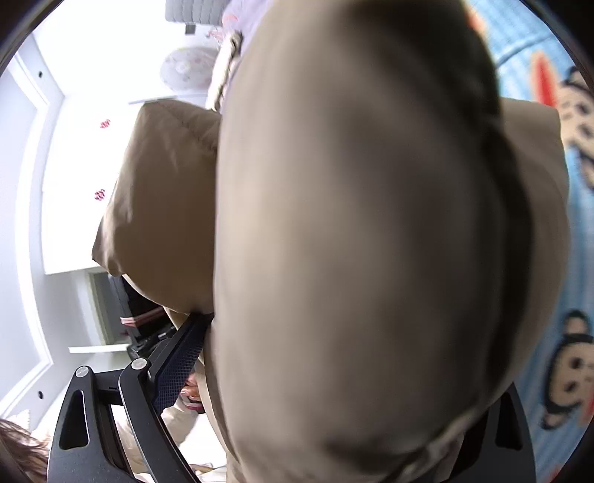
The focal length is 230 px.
Quick check: how far is the surface at x=113, y=336 from the surface at x=127, y=128? (in m)
Answer: ~2.23 meters
Quick check: how far is the surface at x=147, y=352 from the surface at x=113, y=152? (in m)
Answer: ~2.00 meters
Quick check: how far is the surface at x=120, y=143 from the surface at x=149, y=99? (in m)
Answer: ~0.48 meters
The surface at x=113, y=336 farther than the surface at x=127, y=128 by? (in m)
Answer: Depth difference is 0.59 meters.
Give the depth of the surface at x=149, y=99 relative to the camera. (in m)
Answer: Roughly 1.40 meters from the viewpoint.
Which one is less deep in the scene, the surface at x=120, y=143 or the surface at x=147, y=352?
Answer: That's the surface at x=147, y=352.
What distance separates the surface at x=104, y=193 from the camera? (in m)
Answer: That's 1.39 meters.
